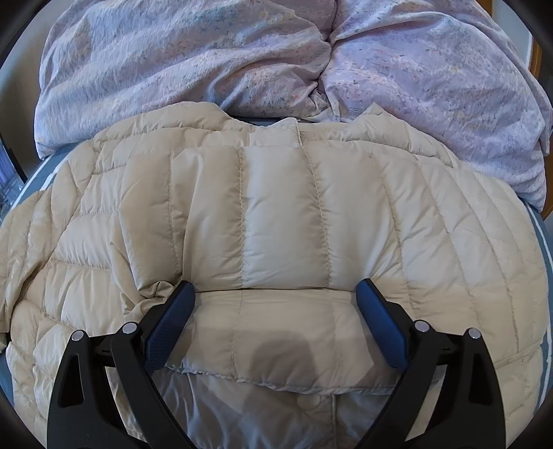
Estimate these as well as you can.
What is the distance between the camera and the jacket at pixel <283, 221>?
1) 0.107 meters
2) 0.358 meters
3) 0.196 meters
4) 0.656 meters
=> 1
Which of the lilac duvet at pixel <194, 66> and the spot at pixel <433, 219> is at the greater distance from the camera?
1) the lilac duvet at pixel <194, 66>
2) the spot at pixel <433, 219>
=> 1
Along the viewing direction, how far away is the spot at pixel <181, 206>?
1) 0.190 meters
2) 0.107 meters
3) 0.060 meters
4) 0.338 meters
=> 2
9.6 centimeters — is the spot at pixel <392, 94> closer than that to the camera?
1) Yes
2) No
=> 2
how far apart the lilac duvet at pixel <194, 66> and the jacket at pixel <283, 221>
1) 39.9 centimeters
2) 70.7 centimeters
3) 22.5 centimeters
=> 3
